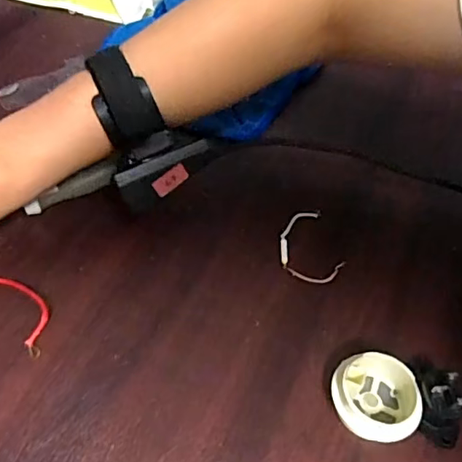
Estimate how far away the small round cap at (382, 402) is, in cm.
28.2
